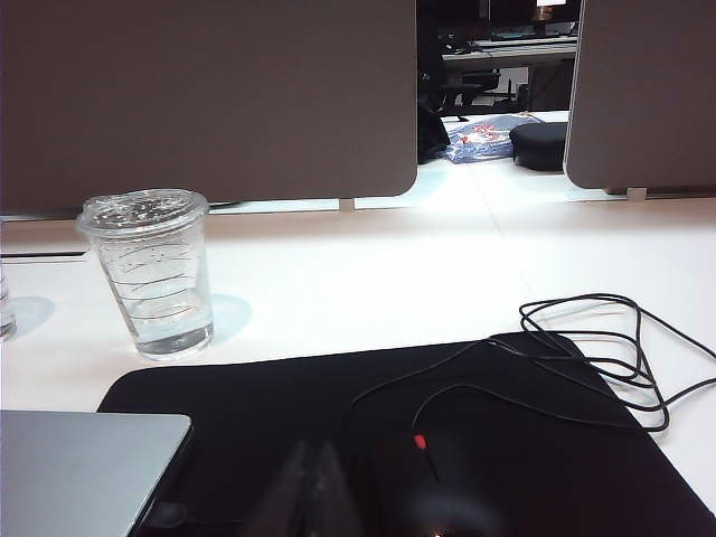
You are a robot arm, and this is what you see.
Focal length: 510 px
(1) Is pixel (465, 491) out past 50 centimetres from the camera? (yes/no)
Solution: No
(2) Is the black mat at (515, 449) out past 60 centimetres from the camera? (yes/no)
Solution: No
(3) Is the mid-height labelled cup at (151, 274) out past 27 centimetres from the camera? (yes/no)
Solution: Yes
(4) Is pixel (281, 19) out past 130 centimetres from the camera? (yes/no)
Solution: No
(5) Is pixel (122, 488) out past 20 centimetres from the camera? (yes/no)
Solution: Yes
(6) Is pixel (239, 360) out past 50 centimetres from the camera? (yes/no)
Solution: No
